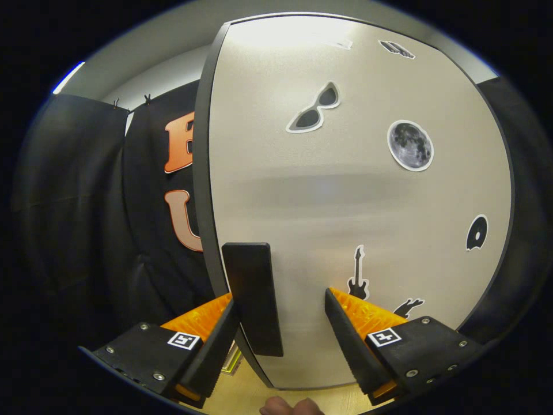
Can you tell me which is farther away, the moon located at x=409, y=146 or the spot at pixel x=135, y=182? spot at pixel x=135, y=182
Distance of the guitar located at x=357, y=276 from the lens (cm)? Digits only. 13.3
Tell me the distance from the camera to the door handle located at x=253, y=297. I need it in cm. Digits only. 11.4
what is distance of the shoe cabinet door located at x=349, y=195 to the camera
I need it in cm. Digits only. 12.7
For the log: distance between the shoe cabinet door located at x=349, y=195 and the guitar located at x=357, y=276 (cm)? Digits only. 7.5
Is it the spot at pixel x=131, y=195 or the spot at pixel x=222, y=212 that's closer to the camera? spot at pixel x=222, y=212
